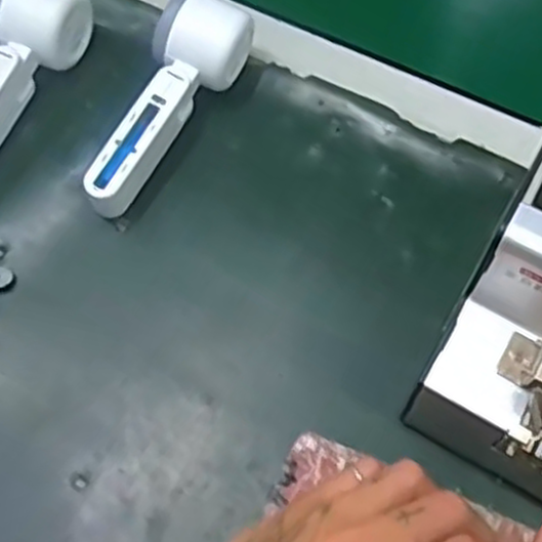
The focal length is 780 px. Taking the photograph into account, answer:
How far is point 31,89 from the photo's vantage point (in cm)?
54.3

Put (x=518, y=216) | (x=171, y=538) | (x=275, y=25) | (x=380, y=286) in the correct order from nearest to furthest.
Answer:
(x=518, y=216) < (x=171, y=538) < (x=380, y=286) < (x=275, y=25)

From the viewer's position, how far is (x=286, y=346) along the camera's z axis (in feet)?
1.58

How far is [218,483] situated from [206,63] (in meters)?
0.27

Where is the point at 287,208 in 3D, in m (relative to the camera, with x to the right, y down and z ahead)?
(0.011, -0.043, 0.516)

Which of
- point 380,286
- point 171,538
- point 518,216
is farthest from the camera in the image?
point 380,286

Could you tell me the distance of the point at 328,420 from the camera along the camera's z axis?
0.46 m

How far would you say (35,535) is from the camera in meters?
0.44

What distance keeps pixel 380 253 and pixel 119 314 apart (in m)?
0.17

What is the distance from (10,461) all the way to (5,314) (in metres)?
0.09

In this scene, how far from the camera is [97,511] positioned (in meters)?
0.44

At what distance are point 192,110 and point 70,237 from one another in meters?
0.12

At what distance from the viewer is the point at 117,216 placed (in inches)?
20.22

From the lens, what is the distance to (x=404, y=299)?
490 millimetres

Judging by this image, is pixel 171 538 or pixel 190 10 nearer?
pixel 171 538

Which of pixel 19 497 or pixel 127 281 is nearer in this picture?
pixel 19 497

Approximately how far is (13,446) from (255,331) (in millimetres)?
153

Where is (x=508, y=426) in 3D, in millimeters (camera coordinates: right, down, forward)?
(116, 75, 384)

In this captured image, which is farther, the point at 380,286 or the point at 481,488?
the point at 380,286

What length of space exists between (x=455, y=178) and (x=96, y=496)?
299mm

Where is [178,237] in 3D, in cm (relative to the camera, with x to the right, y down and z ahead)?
(-5.9, -2.3, 50.8)

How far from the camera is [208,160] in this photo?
52.8 cm

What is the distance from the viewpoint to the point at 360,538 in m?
0.34
